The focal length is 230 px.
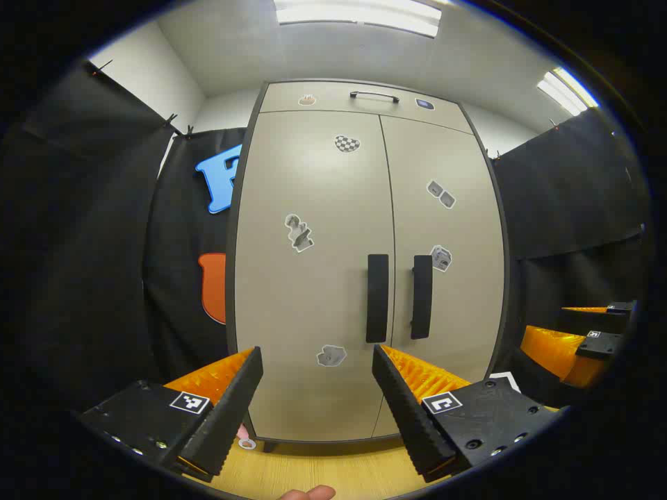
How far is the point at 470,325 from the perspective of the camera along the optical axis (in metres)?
0.18

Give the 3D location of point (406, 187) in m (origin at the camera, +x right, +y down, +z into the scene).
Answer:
(0.070, -0.067, 0.197)

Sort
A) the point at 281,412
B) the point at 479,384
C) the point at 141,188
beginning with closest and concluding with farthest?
the point at 479,384, the point at 281,412, the point at 141,188

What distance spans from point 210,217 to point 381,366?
53.7cm

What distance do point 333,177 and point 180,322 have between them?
541mm

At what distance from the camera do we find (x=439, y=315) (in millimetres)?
182

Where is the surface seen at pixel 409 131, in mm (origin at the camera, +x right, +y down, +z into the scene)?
(88, -153, 210)

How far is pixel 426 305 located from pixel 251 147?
0.767ft

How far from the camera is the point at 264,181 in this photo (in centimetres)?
18.8

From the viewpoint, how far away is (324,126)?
20.4cm

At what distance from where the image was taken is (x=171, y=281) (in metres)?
0.45

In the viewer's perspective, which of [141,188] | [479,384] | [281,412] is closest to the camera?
[479,384]

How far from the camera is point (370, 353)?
0.571ft

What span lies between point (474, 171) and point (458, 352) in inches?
8.93

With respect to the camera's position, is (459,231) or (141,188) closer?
(459,231)

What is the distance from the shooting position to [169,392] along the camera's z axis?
5.5 cm

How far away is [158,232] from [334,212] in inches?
20.89

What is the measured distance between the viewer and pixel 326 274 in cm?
18.0

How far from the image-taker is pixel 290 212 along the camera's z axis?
18.5 cm

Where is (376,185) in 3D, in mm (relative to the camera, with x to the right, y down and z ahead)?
(40, -68, 195)

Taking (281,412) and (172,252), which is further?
(172,252)

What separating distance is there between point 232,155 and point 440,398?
67.2 centimetres

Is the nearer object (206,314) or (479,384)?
(479,384)
